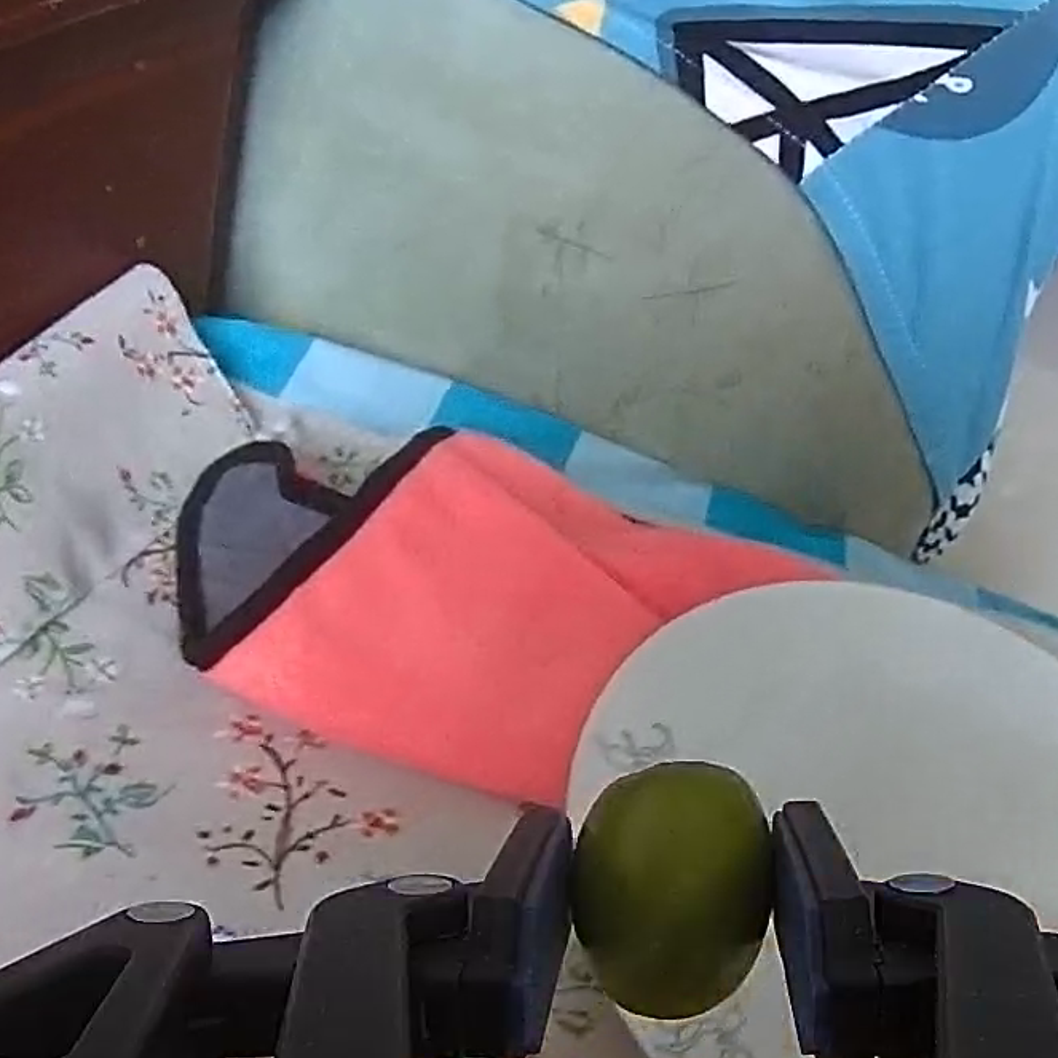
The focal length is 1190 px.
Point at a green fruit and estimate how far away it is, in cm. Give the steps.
Pixel: (675, 838)
Edges: (671, 763), (671, 1018)
Span in the image = 1018 - 763 = 255 px
Physical span ~ 3.1 cm
Depth = focal length * physical span / span in the image = 1190 * 3.1 / 255 = 14.5 cm
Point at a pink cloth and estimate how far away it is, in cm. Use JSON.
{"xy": [461, 637], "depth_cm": 32.2}
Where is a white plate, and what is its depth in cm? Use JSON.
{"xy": [950, 752], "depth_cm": 35.9}
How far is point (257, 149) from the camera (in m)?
0.45
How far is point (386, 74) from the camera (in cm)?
41.8
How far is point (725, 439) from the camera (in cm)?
46.4
